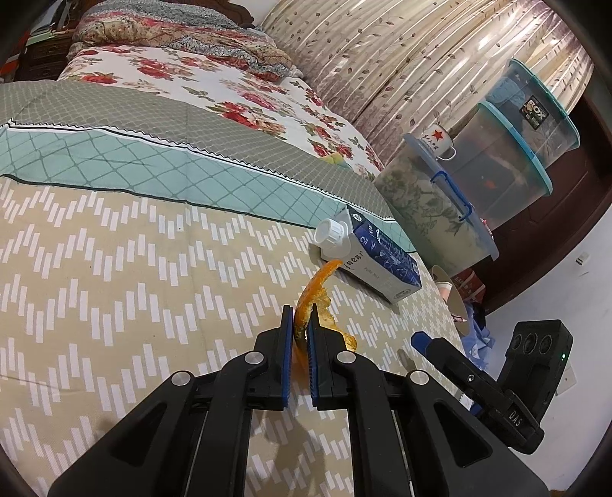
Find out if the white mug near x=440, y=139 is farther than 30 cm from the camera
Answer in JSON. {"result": true}
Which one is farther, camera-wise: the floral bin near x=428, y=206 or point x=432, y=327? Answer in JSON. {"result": "floral bin near x=428, y=206"}
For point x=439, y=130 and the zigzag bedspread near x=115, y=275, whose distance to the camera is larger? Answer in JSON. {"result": "point x=439, y=130"}
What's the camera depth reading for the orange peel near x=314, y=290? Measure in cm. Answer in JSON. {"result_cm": 10.9}
